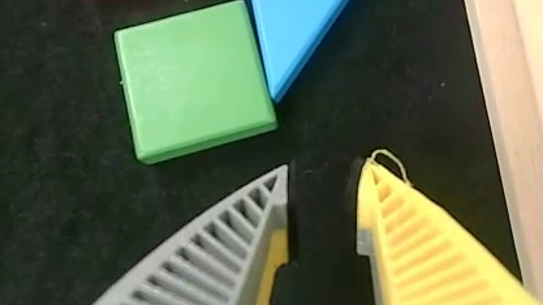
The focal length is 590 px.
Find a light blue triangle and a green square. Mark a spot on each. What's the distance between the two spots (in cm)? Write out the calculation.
Light blue triangle: at (296, 3), depth ≈ 15.1 cm
Green square: at (192, 68), depth ≈ 14.6 cm
Offset in the image plane ≈ 3.1 cm
Depth offset = 15.1 - 14.6 = 0.5 cm
Total distance = sqrt(offset in the image plane^2 + depth offset^2) = sqrt(3.1^2 + 0.5^2) = 3.1 cm
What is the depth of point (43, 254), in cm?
14.6
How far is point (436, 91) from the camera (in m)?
0.16
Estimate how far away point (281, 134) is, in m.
0.15
